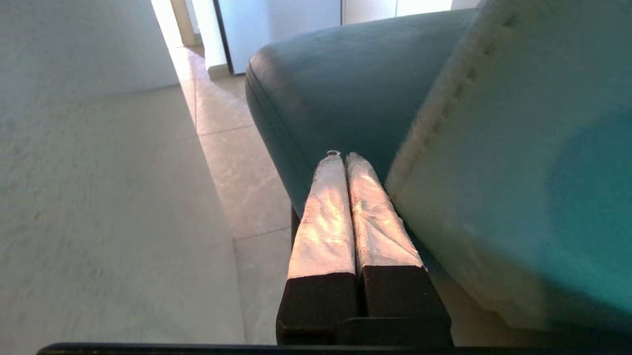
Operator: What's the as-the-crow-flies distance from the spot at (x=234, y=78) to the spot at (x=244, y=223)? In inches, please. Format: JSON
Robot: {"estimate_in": 39.6}
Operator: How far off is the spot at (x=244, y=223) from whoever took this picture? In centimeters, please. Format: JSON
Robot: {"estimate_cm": 97.6}
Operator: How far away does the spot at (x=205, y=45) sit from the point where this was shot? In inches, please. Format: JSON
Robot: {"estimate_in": 60.5}
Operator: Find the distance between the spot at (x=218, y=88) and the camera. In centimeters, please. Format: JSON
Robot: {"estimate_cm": 161.9}
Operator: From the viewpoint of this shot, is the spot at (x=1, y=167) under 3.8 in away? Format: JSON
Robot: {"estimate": false}
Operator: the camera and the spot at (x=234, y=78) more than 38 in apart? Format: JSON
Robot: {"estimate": true}
